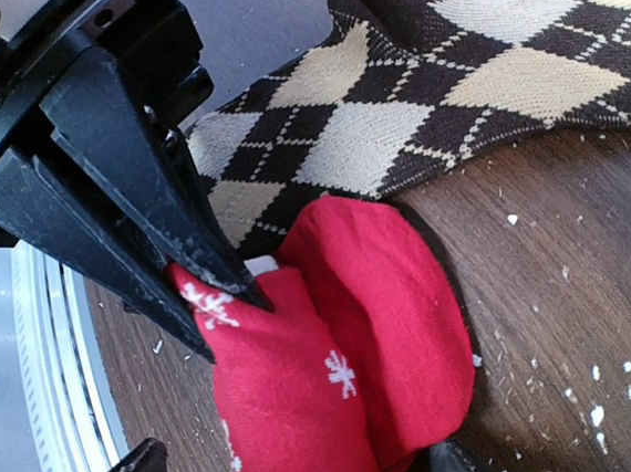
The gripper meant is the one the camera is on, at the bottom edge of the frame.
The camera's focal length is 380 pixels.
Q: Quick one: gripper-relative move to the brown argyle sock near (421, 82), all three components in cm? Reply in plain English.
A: To get to the brown argyle sock near (421, 82): 4.1 cm right, 9.7 cm up and 6.1 cm forward.
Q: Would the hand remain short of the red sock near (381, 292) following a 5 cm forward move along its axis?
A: No.
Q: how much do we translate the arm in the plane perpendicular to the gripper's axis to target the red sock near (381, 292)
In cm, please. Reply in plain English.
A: Jog 2.2 cm right and 4.0 cm up.
